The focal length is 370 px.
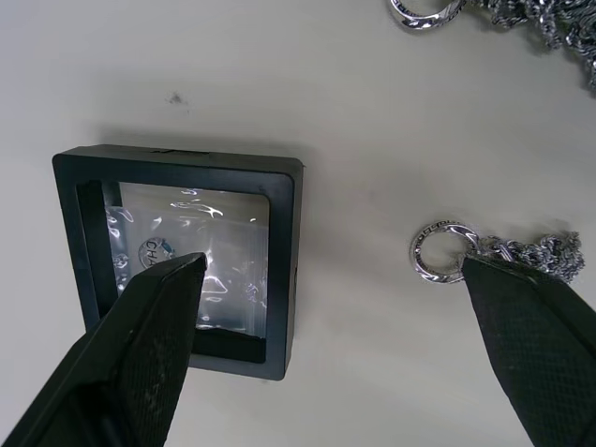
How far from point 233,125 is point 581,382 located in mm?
110

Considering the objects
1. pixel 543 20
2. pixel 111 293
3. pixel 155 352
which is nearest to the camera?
pixel 155 352

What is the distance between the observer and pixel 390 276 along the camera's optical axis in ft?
0.44

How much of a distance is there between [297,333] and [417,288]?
0.167 ft

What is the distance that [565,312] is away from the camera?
0.212 feet

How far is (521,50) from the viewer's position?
100 millimetres

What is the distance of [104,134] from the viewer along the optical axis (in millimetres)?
133

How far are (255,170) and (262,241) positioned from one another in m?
0.03

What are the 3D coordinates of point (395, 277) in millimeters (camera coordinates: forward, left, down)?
(133, -35, 20)

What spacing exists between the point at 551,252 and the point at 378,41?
0.282 feet

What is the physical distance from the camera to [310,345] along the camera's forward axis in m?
0.15

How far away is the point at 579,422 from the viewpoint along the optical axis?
6.1 cm

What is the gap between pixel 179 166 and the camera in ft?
0.36

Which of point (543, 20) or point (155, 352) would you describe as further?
point (543, 20)

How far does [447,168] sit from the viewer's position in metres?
0.12

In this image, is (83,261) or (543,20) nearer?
(543,20)

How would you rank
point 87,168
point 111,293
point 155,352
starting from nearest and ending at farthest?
point 155,352, point 87,168, point 111,293

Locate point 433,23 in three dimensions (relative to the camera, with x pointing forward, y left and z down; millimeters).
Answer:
(97, -36, -53)

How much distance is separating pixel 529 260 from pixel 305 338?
86mm

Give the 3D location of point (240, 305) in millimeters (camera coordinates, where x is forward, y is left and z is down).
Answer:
(141, 22, 31)

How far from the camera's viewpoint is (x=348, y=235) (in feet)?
0.43

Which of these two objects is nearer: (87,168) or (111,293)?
(87,168)

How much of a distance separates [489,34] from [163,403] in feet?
0.39
